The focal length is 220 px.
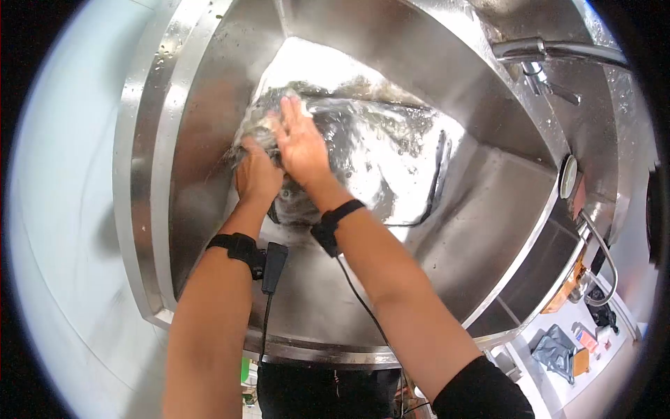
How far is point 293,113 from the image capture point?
1.175 feet

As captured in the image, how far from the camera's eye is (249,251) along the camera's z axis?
0.255 m

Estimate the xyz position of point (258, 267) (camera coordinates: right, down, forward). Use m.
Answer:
(-0.100, 0.066, 0.257)

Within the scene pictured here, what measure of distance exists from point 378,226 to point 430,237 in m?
0.318

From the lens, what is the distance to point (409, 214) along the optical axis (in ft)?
1.682

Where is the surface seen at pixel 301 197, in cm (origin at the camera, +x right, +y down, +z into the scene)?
(-7.9, -4.1, 46.7)

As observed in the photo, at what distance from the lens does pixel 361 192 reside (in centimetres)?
46.9

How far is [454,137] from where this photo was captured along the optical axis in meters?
0.421

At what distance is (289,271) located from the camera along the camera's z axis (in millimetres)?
481

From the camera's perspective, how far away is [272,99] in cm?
33.1

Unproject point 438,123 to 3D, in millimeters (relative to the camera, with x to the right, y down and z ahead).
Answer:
(227, -209, 410)

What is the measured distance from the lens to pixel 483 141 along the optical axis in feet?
1.396

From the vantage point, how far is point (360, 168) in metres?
0.448

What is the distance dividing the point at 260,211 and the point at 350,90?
0.281 m

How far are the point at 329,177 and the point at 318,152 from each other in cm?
5.2
